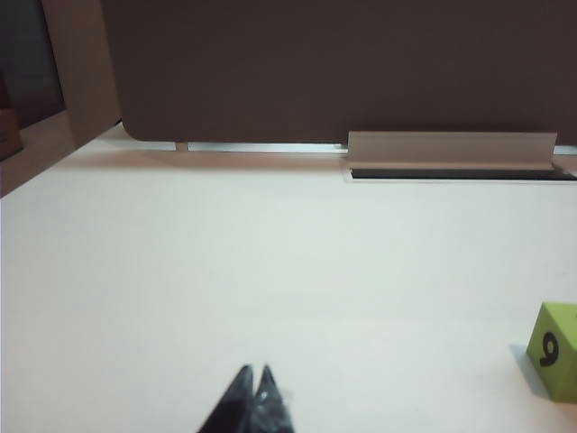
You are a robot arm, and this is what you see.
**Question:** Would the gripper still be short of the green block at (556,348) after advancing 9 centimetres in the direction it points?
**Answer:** yep

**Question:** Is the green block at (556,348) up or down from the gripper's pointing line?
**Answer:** down

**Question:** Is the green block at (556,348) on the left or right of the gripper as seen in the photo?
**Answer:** right

